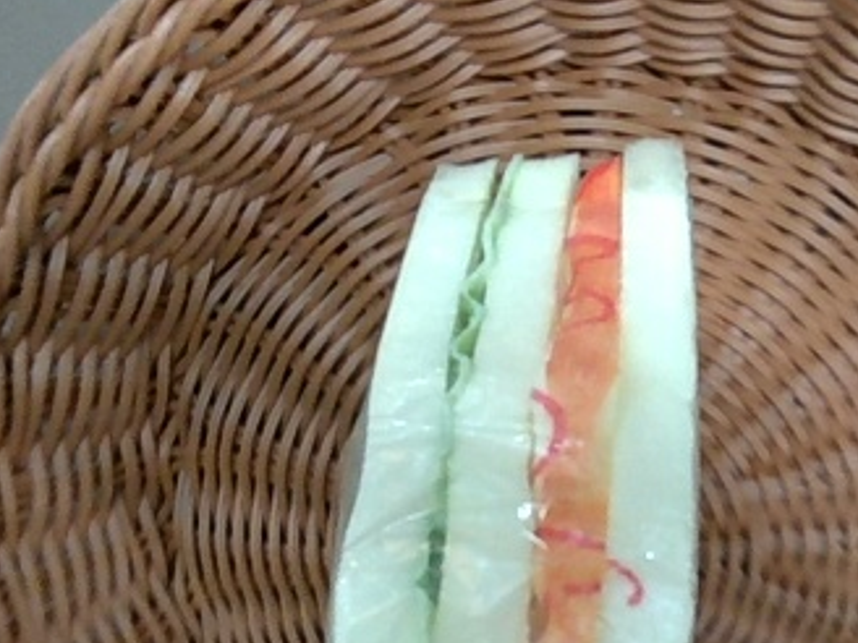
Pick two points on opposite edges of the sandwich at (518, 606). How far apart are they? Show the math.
Actual span ≈ 5.0 cm
Edge pixels: (333, 606), (694, 606)
Span in the image = 694 − 333 = 361 px
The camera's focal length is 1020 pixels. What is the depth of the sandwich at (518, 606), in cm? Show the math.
Distance from the camera = focal length × actual span ÷ span in the image = 1020 × 5.0 ÷ 361 = 14.1 cm
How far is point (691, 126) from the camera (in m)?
0.233
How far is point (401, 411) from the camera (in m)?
0.155
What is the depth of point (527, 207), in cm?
17.3
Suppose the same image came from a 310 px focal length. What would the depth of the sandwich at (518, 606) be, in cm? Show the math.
Distance from the camera = focal length × actual span ÷ span in the image = 310 × 5.0 ÷ 361 = 4.3 cm
